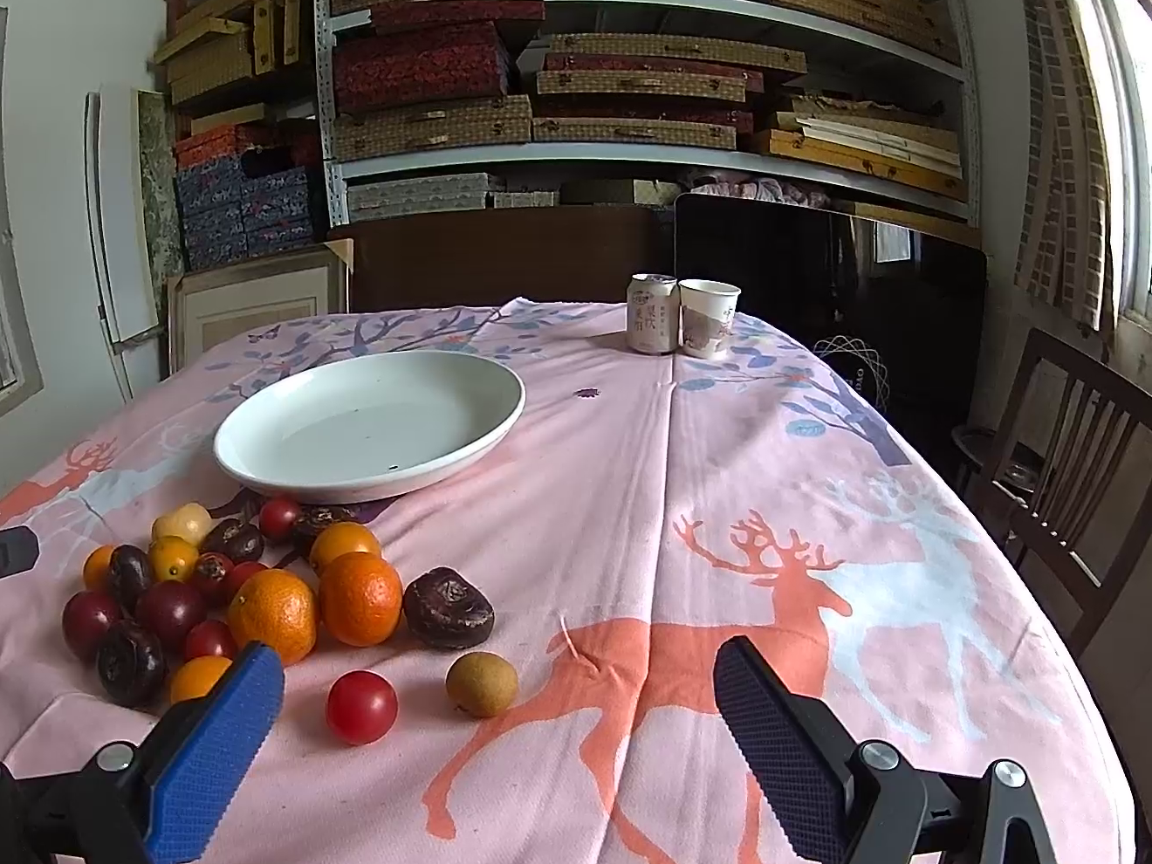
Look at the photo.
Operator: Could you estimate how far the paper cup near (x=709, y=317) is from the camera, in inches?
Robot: Its depth is about 22.0 in.
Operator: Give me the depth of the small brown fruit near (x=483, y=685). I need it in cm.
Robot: Roughly 20.5 cm from the viewpoint.
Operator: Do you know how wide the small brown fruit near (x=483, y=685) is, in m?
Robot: Close to 0.030 m.
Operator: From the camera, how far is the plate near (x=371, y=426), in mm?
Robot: 454 mm from the camera.
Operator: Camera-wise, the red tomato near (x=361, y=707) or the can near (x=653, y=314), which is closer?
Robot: It's the red tomato.
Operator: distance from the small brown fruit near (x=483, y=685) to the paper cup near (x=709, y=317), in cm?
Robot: The distance is about 51.2 cm.
